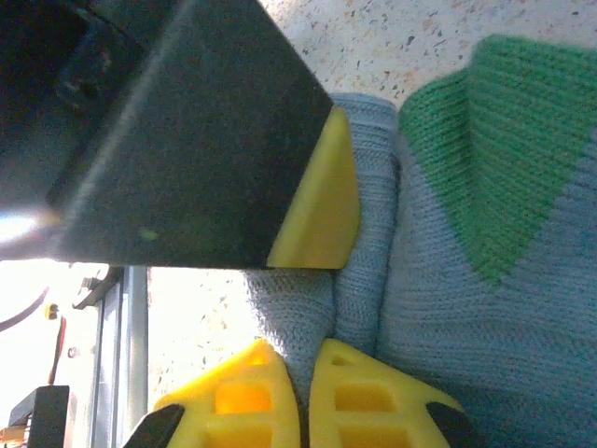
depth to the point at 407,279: 8.9 centimeters
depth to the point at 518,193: 7.4 centimeters
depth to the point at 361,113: 9.4 centimeters
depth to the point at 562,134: 6.9 centimeters
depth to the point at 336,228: 8.2 centimeters
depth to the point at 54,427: 23.2 centimeters
